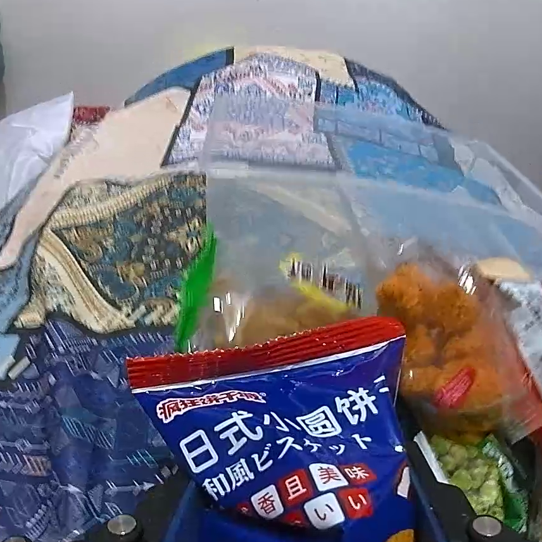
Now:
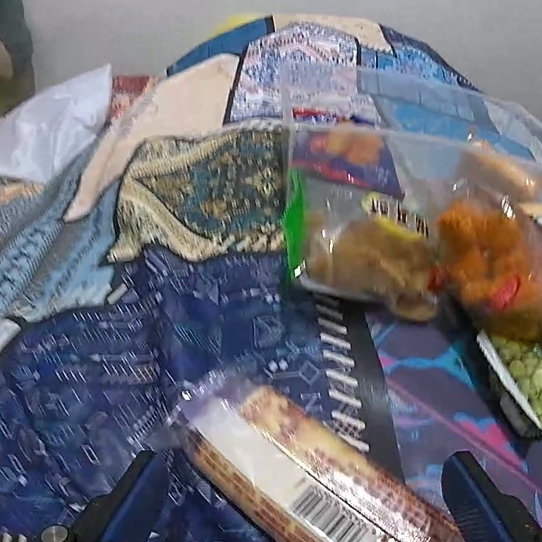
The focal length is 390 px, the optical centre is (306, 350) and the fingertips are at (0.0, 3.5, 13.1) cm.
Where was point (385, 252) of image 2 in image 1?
[304, 327]
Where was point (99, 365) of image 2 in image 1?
out of view
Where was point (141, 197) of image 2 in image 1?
[55, 253]
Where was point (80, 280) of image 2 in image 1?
out of view
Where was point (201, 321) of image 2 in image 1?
[94, 411]
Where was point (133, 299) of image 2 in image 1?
[33, 375]
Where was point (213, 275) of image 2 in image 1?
[115, 353]
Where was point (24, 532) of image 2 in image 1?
out of view
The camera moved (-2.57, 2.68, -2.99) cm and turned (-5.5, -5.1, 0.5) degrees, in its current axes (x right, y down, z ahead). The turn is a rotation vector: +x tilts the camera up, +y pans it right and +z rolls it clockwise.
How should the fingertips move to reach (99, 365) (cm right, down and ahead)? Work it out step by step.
Match in image 1: out of view, so can't triangulate
Depth ≈ 18.1 cm
Right of the camera ≈ -10.7 cm
Down from the camera ≈ 0.8 cm
From the fingertips = (right, down, depth) - fingertips = (-10.7, 0.8, 18.1) - (0.0, 3.5, 13.1) = (-10.7, -2.7, 5.0) cm
If I closed now, would that point be between the fingertips? no
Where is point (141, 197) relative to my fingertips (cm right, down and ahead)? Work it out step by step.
Match in image 1: (55, 253)
Lens distortion: too large to triangulate
Depth ≈ 24.2 cm
Right of the camera ≈ -11.7 cm
Down from the camera ≈ -10.8 cm
From the fingertips = (right, down, depth) - fingertips = (-11.7, -10.8, 24.2) - (0.0, 3.5, 13.1) = (-11.7, -14.3, 11.1) cm
If I closed now, would that point be between the fingertips? no
